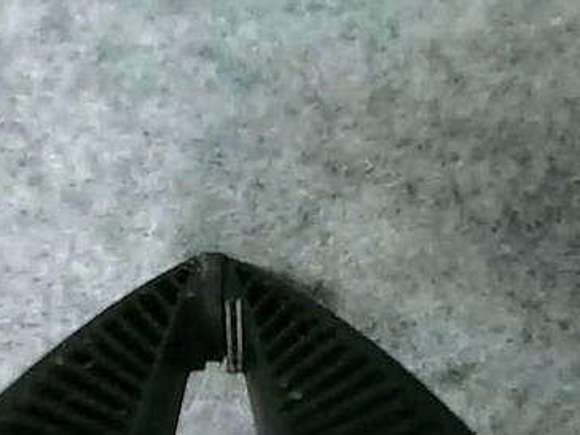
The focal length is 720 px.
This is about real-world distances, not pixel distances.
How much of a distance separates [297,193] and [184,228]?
18mm

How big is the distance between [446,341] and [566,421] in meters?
0.027

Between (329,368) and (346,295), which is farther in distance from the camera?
(346,295)

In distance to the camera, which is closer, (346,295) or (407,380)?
(407,380)

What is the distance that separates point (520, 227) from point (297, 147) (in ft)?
0.121

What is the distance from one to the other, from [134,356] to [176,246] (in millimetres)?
20

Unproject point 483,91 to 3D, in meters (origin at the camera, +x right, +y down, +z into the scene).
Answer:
(0.028, -0.018, 0.104)

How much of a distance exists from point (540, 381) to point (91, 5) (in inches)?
3.69

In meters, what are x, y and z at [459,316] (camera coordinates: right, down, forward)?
(0.027, 0.016, 0.121)

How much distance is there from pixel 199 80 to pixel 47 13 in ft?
0.075

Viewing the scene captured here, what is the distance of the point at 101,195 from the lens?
0.358 ft

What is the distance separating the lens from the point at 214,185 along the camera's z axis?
0.109 meters

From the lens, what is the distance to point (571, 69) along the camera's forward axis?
103 millimetres

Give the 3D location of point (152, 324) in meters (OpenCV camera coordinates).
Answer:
(-0.020, 0.015, 0.103)

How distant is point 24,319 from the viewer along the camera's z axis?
0.119 meters

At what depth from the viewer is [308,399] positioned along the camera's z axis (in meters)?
0.092

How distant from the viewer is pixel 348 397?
9.2cm

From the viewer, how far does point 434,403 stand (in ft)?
0.300

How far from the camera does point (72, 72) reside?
100 mm

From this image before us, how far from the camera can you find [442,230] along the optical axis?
0.373 ft
